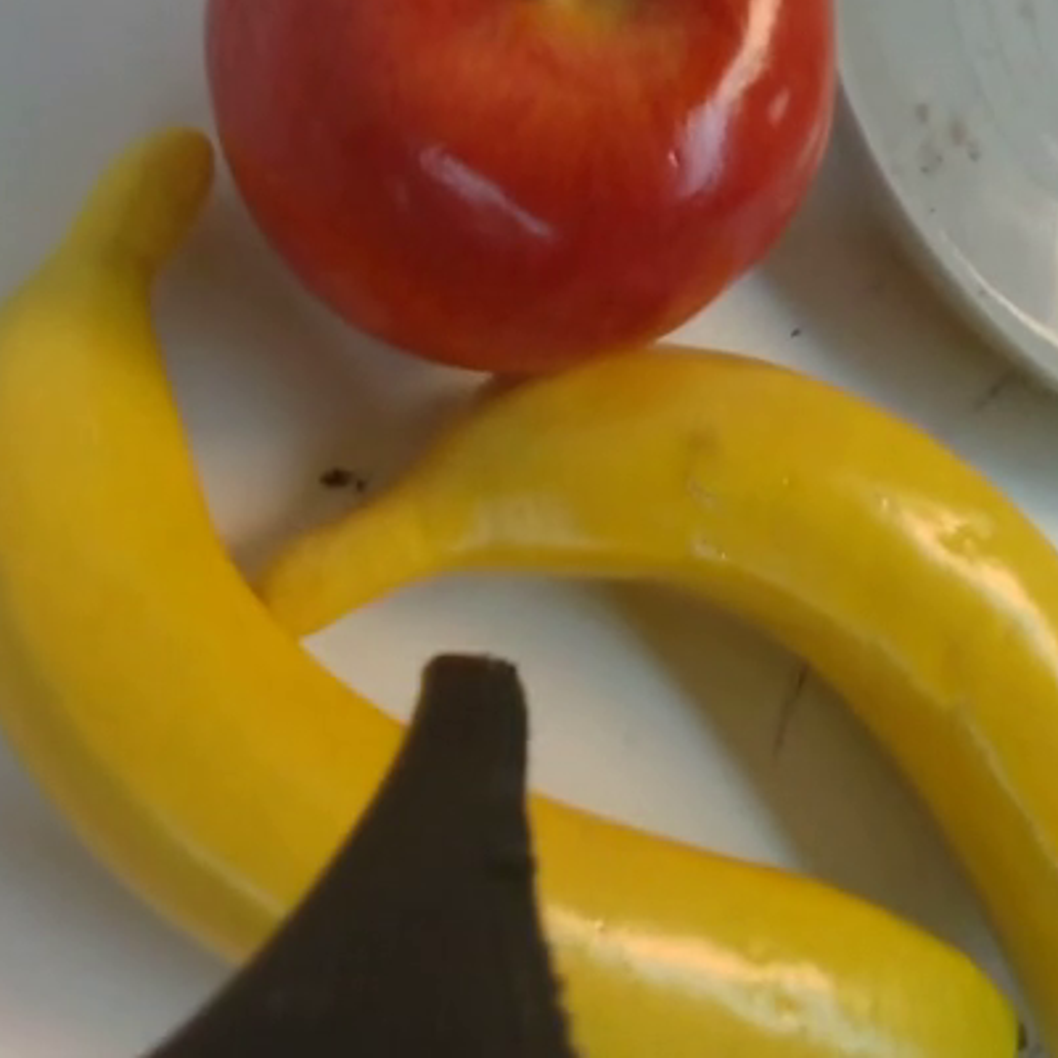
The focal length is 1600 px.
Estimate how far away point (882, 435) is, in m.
0.22
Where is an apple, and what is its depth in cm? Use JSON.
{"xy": [517, 25], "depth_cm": 17.2}
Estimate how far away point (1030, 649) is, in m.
0.22
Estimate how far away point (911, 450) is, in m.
0.22
